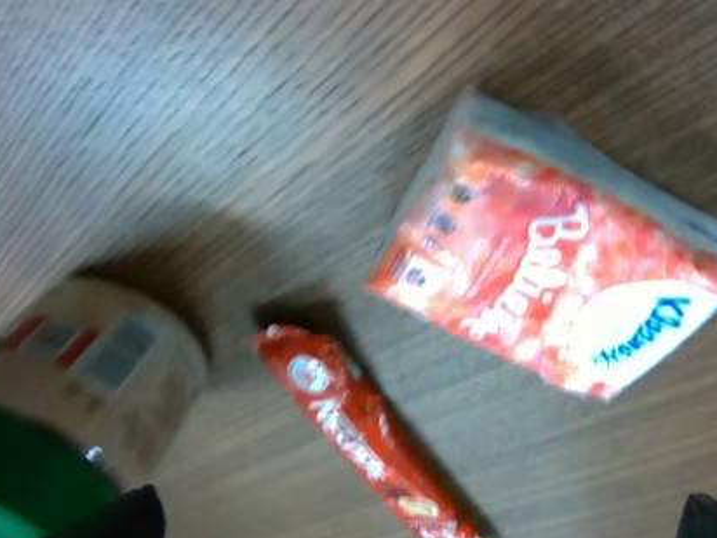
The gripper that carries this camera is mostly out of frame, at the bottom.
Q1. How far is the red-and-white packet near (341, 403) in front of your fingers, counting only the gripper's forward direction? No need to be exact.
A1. The fingertips would draw level with the red-and-white packet near (341, 403) after a forward move of 10 centimetres.

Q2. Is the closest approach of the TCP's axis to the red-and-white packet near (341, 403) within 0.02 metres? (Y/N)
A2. N.

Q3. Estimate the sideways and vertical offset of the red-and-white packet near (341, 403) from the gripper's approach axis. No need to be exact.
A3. Aligning the claw with the red-and-white packet near (341, 403) in gripper coordinates takes 3 centimetres left and 4 centimetres down.

